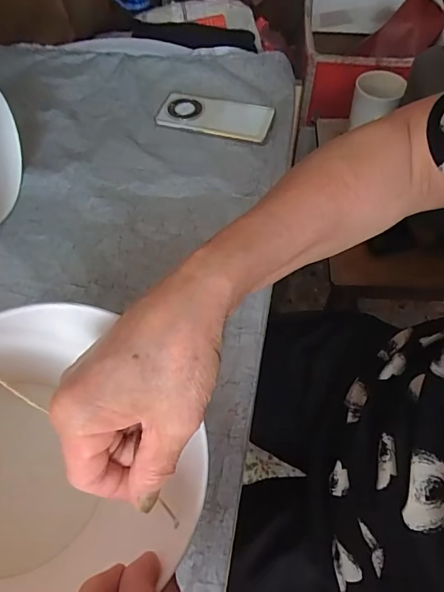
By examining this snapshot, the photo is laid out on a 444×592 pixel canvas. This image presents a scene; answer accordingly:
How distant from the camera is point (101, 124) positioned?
0.59m

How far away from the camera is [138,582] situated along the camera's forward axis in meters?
0.20

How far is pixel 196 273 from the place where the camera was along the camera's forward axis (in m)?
0.21

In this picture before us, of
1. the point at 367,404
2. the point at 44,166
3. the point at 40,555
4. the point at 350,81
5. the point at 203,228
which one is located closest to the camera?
the point at 40,555

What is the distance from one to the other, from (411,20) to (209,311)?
4.536 feet

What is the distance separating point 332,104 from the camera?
1198 mm

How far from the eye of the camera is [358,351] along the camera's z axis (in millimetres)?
465

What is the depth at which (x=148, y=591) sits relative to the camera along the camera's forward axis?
194mm

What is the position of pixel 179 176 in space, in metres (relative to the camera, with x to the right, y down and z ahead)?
(-0.054, -0.152, 0.532)

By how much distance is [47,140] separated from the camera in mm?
575

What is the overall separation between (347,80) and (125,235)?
3.104ft

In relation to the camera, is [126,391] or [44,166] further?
[44,166]

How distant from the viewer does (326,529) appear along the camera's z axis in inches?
14.73

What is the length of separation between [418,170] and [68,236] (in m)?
0.37

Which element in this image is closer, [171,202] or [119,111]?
[171,202]

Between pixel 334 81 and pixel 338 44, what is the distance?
0.50m

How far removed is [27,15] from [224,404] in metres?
1.17

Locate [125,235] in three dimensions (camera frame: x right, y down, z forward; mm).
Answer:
(-110, -70, 481)

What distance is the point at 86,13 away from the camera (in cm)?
110.4

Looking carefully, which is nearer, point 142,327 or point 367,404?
point 142,327

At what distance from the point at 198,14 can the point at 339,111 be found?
1.525ft

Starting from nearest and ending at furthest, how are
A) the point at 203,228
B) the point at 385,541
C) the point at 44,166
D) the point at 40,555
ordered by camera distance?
the point at 40,555, the point at 385,541, the point at 203,228, the point at 44,166

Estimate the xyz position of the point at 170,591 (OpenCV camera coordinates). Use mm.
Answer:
(-27, 153, 218)
